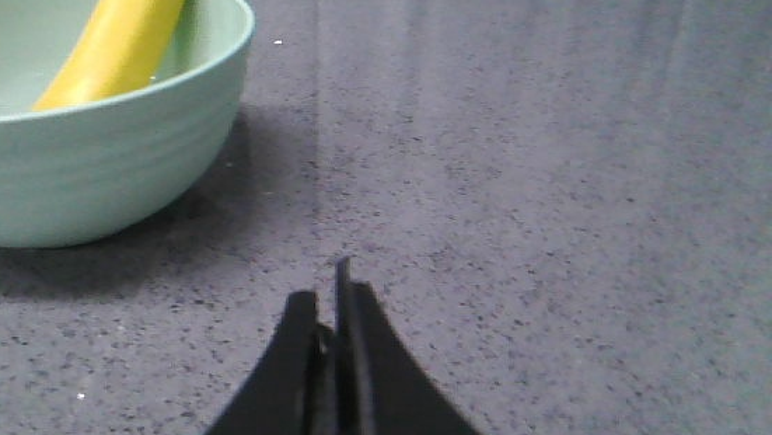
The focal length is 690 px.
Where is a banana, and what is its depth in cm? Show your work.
Position in the image: (116, 55)
Edges: (94, 10), (164, 51)
Size in the image = √((164 − 94)² + (51 − 10)²) = 81 px
Real size ≈ 4.1 cm
Depth = focal length × real size / size in the image = 690 × 4.1 / 81 = 34.9 cm
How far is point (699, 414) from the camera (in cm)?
24.7
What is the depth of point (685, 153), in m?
0.411
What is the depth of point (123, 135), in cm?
26.4
